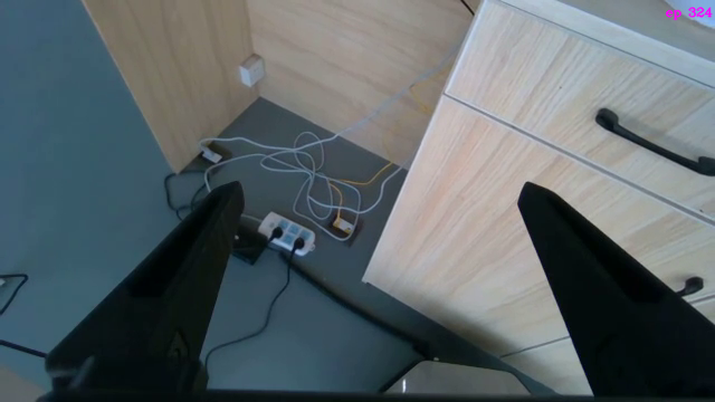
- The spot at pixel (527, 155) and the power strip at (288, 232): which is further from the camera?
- The power strip at (288, 232).
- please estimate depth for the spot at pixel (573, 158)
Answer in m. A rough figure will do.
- Roughly 0.43 m.
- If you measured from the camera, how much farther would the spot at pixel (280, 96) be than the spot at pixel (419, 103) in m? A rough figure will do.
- Roughly 0.24 m.
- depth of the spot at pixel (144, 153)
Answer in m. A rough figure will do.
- Roughly 1.13 m.
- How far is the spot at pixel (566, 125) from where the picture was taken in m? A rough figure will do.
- Roughly 0.40 m.
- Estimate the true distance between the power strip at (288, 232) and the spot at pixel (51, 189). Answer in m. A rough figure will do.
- Roughly 0.67 m.
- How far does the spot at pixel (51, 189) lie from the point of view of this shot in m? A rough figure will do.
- Roughly 1.03 m.
